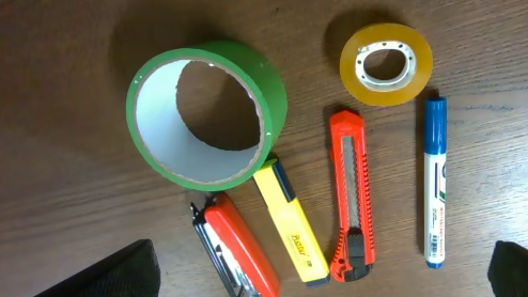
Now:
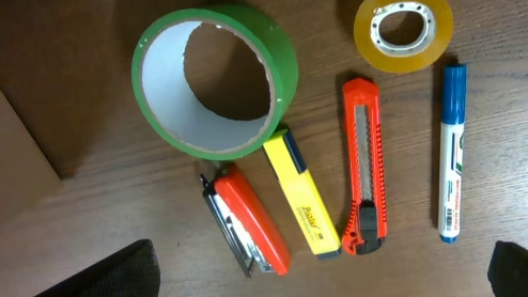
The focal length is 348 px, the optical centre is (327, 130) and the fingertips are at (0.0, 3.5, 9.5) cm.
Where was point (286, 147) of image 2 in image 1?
[276, 177]
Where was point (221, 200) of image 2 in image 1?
[211, 228]
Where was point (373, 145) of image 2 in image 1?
[360, 174]
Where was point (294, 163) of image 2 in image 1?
[283, 193]
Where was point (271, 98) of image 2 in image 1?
[261, 132]
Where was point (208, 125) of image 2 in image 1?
[200, 156]
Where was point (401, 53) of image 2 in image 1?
[384, 88]
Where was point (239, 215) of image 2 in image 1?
[229, 243]
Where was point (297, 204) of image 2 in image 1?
[286, 232]
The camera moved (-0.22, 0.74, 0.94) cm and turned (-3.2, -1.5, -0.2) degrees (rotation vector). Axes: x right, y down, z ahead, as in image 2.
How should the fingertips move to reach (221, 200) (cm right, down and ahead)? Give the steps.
Match in image 1: (211, 228)
Lens distortion: small
Without the rotation = (211, 228) rotated by (3.2, 1.5, 0.2) degrees = (222, 206)
Shift in y = 206 - 200 = 6 px, too small to triangulate
Depth ~ 26.5 cm
Right of the camera = (x - centre x) * depth / focal length = (221 - 327) * 26.5 / 348 = -8.1 cm
Down from the camera = (y - centre y) * depth / focal length = (200 - 130) * 26.5 / 348 = 5.3 cm
From the fingertips = (right, down, depth) - fingertips = (-8.1, 5.3, 26.5) - (0.0, 3.5, 9.5) = (-8.1, 1.8, 17.0) cm
Between the fingers? no
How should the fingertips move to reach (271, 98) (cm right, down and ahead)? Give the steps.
Match in image 1: (261, 132)
Lens distortion: small
Without the rotation = (261, 132) rotated by (3.2, 1.5, 0.2) degrees = (270, 112)
Shift in y = 112 - 98 = 14 px
Pixels from centre = 112 - 130 = -18 px
Depth = (focal length * move down - pixels from centre * move ahead) / shift = (348 * 0.74 - (-18) * 0.94) / 14 = (257.52 - (-16.92)) / 14 = 274.44 / 14 = 19.6 cm
Right of the camera = (x - centre x) * depth / focal length = (271 - 327) * 19.6 / 348 = -3.2 cm
Down from the camera = (y - centre y) * depth / focal length = (98 - 130) * 19.6 / 348 = -1.8 cm
From the fingertips = (right, down, depth) - fingertips = (-3.2, -1.8, 19.6) - (0.0, 3.5, 9.5) = (-3.2, -5.3, 10.1) cm
Between the fingers? no
